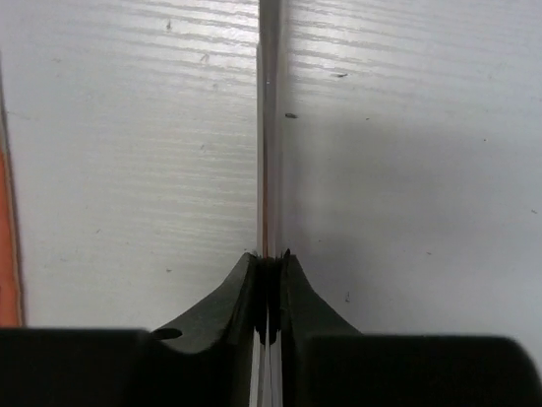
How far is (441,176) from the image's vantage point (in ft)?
0.45

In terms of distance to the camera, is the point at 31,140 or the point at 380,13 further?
the point at 31,140

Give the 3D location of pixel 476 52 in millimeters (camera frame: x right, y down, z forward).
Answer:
(69, -50, 127)

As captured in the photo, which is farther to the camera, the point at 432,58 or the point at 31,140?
the point at 31,140

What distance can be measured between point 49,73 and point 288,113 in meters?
0.09

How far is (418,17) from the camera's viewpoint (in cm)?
12.7

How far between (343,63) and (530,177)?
0.08m

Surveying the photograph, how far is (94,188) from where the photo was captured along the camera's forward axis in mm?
150

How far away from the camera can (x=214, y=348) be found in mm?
63

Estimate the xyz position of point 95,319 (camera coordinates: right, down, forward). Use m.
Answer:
(-0.074, 0.049, 0.164)

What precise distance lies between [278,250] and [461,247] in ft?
0.23

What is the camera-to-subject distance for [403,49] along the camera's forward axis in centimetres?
12.7

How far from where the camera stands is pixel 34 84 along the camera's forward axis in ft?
0.47

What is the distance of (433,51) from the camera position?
5.01 inches

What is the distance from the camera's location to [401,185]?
13.8 centimetres

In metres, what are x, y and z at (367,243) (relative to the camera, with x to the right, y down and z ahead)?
(0.037, 0.015, 0.144)

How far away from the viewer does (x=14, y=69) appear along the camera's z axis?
0.466 ft

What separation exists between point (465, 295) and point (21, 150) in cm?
17.9

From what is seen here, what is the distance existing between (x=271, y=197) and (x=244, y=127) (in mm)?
27

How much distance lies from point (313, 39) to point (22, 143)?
114 millimetres
